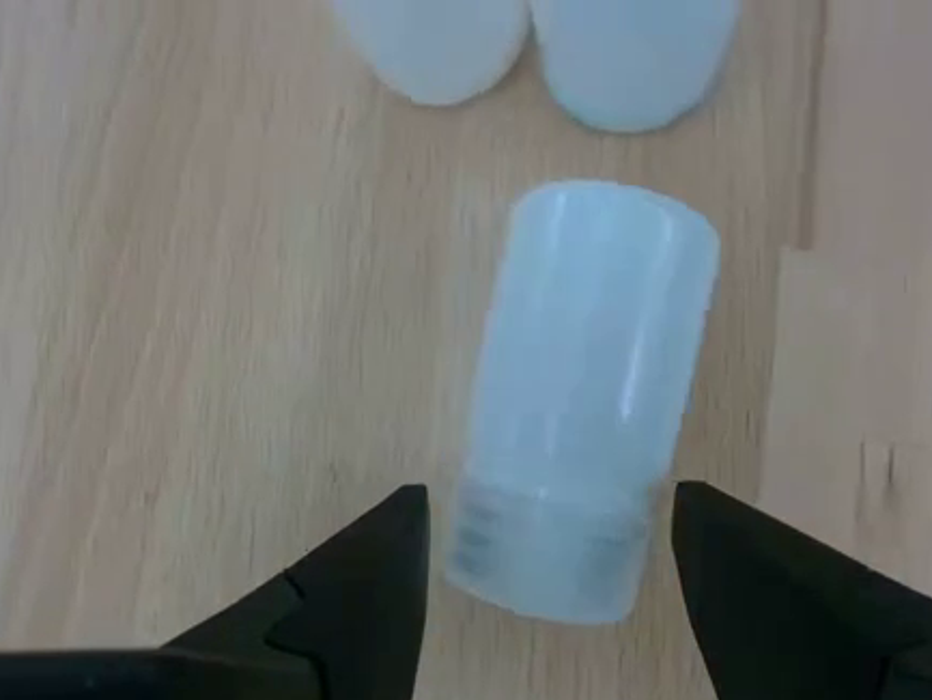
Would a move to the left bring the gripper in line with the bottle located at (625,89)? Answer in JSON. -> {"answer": false}
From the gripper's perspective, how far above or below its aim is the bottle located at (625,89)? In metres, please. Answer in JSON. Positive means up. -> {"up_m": 0.064}
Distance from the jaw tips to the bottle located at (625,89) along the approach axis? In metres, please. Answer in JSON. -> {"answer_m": 0.029}
